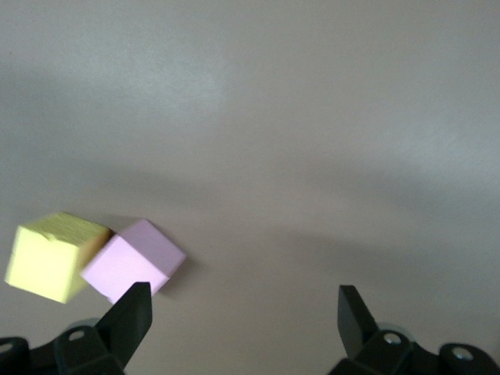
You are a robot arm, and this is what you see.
Question for the scene: gripper goes 10 centimeters ahead in its facing direction — is the pink cube seen at [133, 260] still beyond it?
yes
fingertips—the yellow cube seen at [49, 256] distance? [centimeters]
Distance from the claw tips to the yellow cube seen at [49, 256] is estimated at 24 centimeters.
